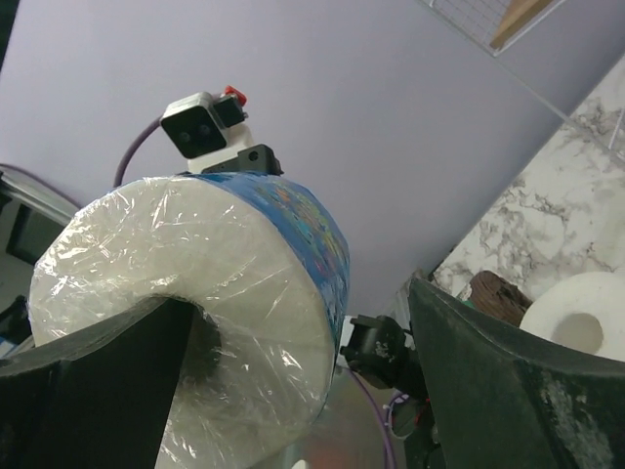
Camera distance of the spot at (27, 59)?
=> It's 703 millimeters away.
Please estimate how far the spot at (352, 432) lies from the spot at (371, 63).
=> Straight line: 660 millimeters.
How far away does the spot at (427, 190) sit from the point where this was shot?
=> Roughly 749 millimeters from the viewpoint.
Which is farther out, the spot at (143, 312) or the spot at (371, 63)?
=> The more distant is the spot at (371, 63).
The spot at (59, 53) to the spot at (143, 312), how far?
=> Close to 803 millimeters.
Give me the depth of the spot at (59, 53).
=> Maybe 692 millimeters.
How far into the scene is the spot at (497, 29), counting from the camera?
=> Somewhere near 355 millimeters.
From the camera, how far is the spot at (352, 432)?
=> Around 693 millimeters.
